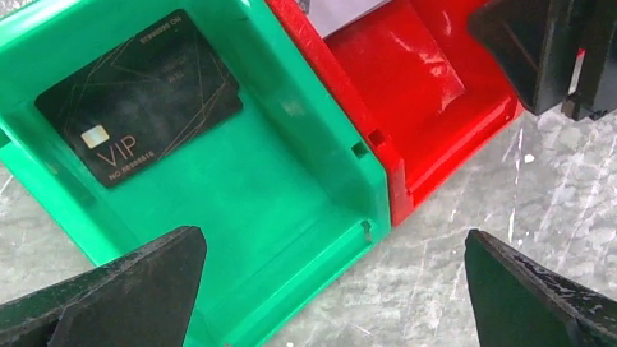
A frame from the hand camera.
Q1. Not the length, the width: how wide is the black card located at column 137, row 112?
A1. Roughly 6.0 cm

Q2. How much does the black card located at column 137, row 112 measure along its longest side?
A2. Roughly 9.0 cm

